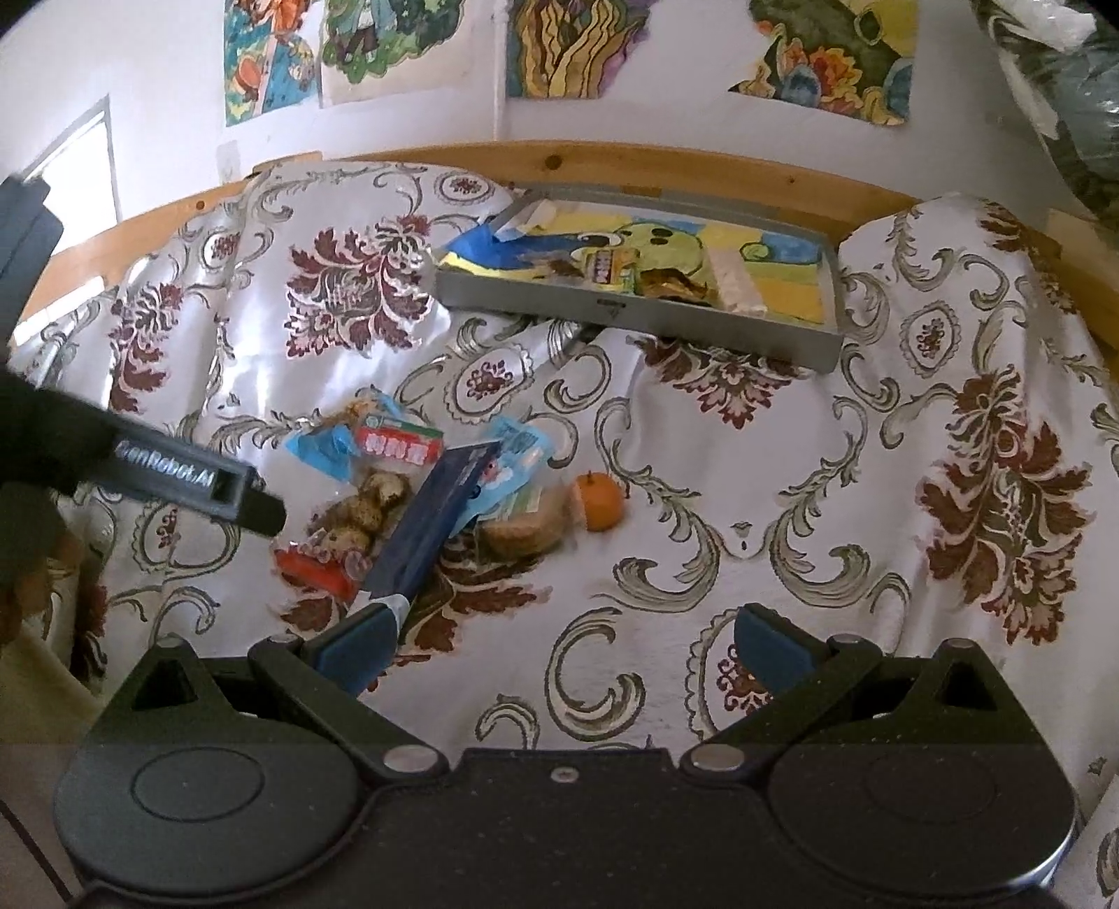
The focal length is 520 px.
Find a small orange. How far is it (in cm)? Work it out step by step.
Position in the image: (601, 500)
Opposite edges: (593, 472), (609, 530)
Apparent span = sqrt((609 - 593)^2 + (530 - 472)^2) = 60 px
Real span: about 3.7 cm
Depth = focal length * real span / apparent span = 520 * 3.7 / 60 = 32.1 cm
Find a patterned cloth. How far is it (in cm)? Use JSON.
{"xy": [769, 489], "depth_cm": 33.0}
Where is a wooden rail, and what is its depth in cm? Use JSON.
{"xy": [699, 167], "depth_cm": 51.7}
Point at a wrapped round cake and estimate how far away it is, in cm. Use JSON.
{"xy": [525, 525], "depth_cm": 29.2}
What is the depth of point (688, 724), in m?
0.21
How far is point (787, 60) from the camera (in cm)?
44.7
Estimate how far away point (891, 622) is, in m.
0.21
